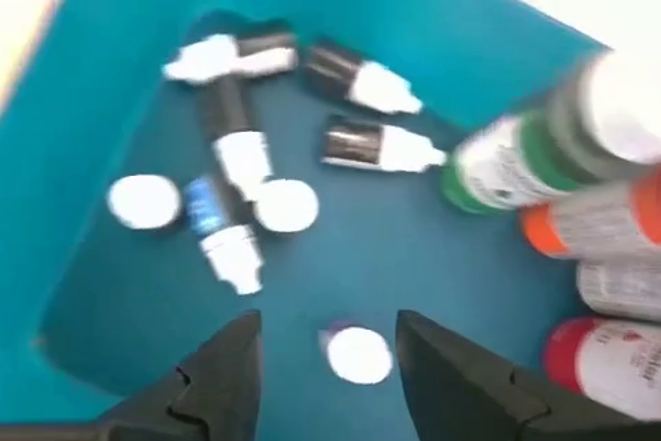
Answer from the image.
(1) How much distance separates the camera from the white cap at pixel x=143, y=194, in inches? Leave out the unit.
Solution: 5.6
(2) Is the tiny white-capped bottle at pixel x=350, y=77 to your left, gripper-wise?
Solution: No
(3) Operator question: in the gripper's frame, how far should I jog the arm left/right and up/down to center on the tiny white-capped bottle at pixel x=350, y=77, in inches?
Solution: right 0.6 and up 2.3
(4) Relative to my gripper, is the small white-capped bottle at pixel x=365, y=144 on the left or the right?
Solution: right
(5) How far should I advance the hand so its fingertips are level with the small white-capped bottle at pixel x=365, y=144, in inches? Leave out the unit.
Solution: 3.0
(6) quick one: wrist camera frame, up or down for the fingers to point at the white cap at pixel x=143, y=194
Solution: up
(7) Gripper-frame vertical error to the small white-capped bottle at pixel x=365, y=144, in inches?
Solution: up 1.3
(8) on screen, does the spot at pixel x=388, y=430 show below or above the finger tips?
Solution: Below
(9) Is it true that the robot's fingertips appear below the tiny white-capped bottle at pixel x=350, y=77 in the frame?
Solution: Yes
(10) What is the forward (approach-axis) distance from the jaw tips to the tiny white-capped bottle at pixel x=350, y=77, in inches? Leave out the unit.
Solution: 3.5
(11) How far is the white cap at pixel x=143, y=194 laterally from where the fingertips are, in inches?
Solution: left 2.2
